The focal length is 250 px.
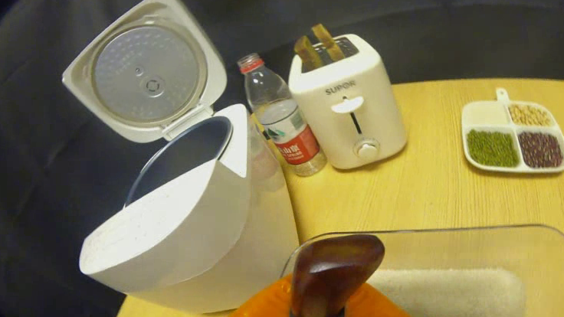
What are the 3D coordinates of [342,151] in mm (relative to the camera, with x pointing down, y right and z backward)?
(-12, 82, -323)

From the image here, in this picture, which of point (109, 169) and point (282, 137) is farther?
point (109, 169)

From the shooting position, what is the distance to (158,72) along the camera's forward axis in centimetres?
31.0

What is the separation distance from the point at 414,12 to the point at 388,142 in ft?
1.206

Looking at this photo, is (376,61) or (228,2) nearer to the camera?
(376,61)

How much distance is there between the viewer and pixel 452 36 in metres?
0.372

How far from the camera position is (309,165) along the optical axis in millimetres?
371

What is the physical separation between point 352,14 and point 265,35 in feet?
0.751

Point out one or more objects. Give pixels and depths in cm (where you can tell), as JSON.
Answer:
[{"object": "clear plastic bottle", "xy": [283, 121]}, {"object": "white toaster", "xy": [348, 106], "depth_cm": 26.5}, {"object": "clear shallow tray", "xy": [536, 259]}, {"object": "white rice cooker", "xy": [183, 228]}, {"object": "white divided dish", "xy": [513, 140], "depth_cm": 22.3}, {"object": "pale wooden worktop", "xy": [428, 190], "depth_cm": 26.4}]

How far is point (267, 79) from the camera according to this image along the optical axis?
11.72 inches

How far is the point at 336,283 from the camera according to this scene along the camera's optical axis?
74mm

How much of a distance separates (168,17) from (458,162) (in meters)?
0.450

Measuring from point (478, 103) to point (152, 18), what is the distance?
1.711ft

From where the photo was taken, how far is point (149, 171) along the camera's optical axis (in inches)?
14.67

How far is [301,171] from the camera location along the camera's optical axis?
0.385 metres

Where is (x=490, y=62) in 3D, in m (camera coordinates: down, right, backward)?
(-0.261, 0.454, -0.358)

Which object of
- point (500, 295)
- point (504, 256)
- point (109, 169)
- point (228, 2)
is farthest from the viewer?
point (109, 169)

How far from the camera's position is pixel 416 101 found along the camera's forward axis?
1.325 ft
